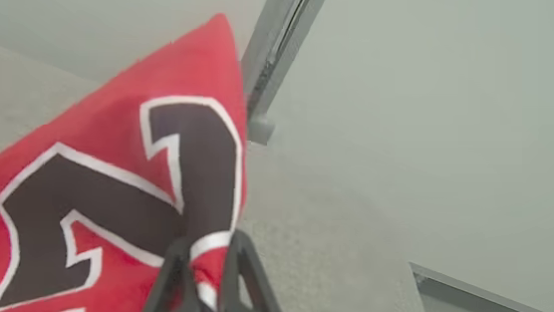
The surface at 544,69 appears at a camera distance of 68.6 centimetres.
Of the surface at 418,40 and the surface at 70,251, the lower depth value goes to the surface at 70,251.
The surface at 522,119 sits 72.4 centimetres from the camera.
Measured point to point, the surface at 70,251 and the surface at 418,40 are 61.9 centimetres apart.
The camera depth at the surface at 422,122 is 73.3 centimetres.
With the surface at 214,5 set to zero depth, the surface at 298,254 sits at -29.1 centimetres.
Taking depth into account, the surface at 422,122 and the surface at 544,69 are 15.4 centimetres apart.
